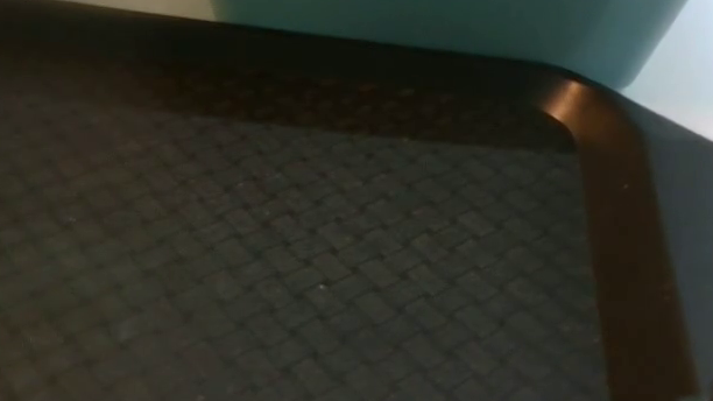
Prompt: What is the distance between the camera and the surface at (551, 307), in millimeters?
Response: 320 mm

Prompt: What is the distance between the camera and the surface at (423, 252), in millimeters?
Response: 335 mm

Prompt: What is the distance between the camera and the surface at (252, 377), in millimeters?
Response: 290 mm

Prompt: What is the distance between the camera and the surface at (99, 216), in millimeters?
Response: 336 mm

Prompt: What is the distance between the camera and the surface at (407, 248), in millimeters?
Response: 335 mm

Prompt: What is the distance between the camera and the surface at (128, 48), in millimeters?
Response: 404 mm

